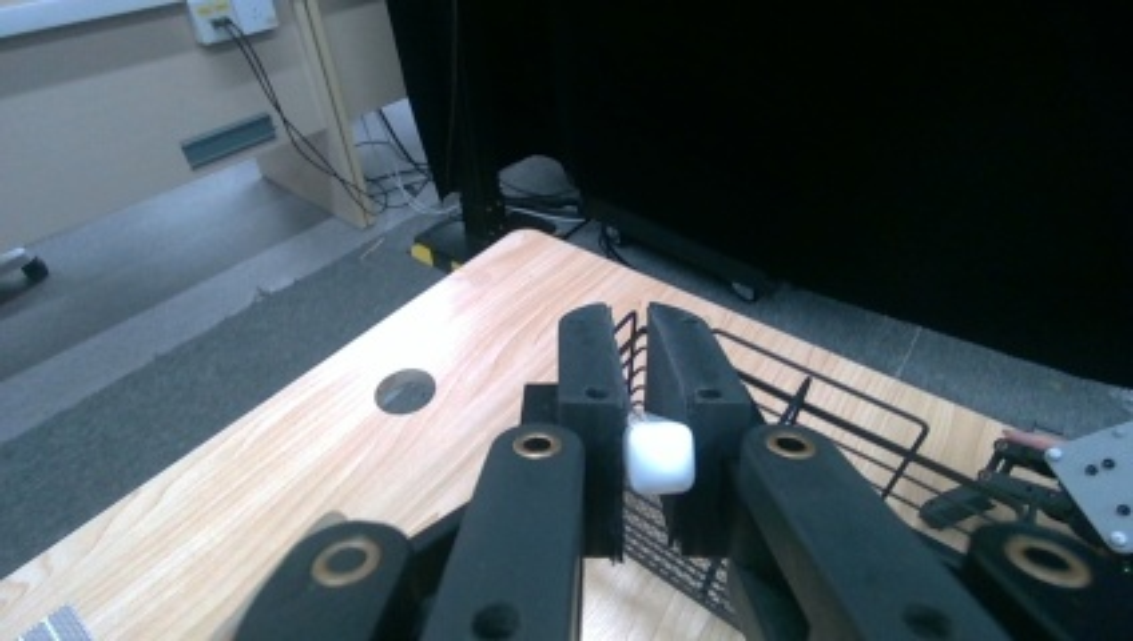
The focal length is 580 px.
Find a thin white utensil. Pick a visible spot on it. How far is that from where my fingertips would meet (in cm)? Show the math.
Where the fingertips would meet: at (616, 358), depth ≈ 11.4 cm
Thin white utensil: at (658, 458), depth ≈ 7.8 cm
Ahead = object depth − fingertip depth = 7.8 − 11.4 = -3.6 cm
Right of the fingertips ≈ 0.3 cm
Down from the fingertips ≈ 1.1 cm
Distance = √(ahead² + right² + down²) = √((-3.6)² + 0.3² + 1.1²) = 3.8 cm
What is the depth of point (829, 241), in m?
1.255
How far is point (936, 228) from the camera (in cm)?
109.9
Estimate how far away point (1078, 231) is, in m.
0.958
